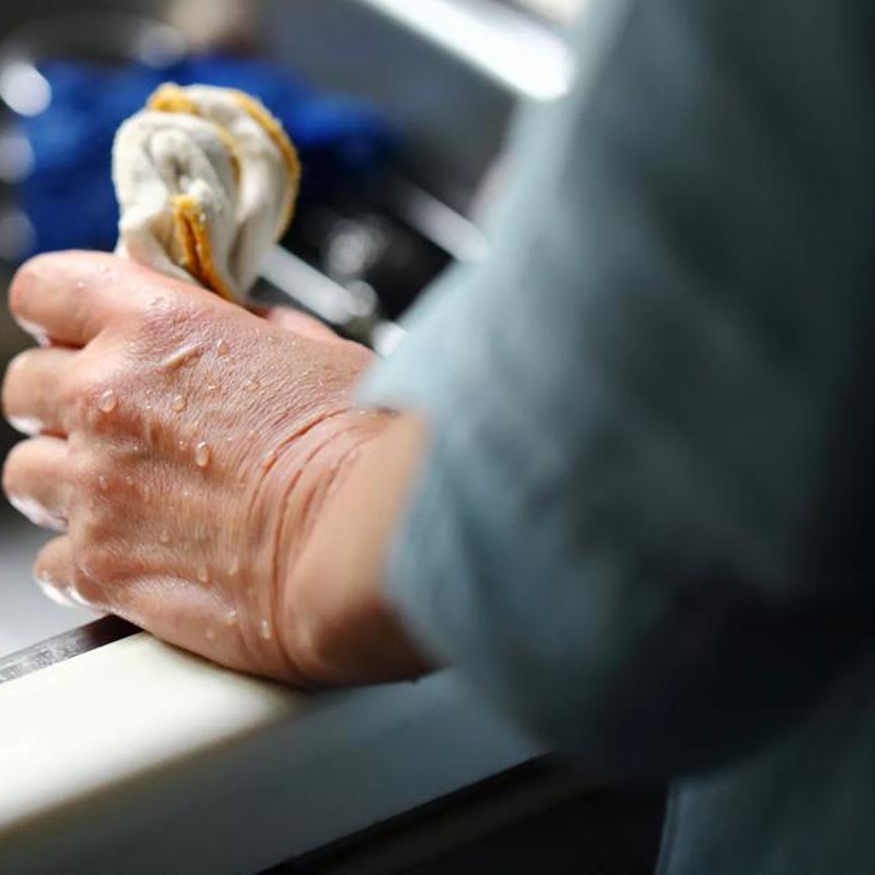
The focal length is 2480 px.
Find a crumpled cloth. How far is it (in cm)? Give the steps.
Position in the image: (204, 186)
Edge pixels: (193, 87), (215, 292)
Apparent span = √((215 − 193)² + (292 − 87)²) = 206 px
Physical span ≈ 6.0 cm
Distance from the camera = focal length × physical span ÷ apparent span = 2480 × 6.0 ÷ 206 = 72.2 cm
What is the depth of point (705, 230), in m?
0.485
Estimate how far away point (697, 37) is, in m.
0.482
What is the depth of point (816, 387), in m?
0.484
